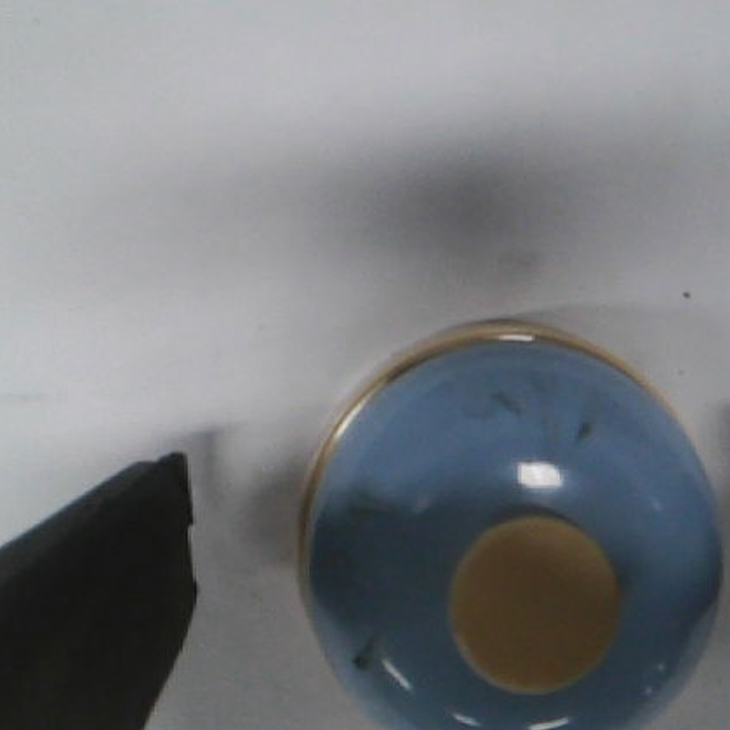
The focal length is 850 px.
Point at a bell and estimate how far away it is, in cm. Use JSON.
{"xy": [513, 548], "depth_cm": 10.1}
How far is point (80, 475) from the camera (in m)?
0.138
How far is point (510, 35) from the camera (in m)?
0.145
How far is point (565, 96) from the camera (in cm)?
14.6
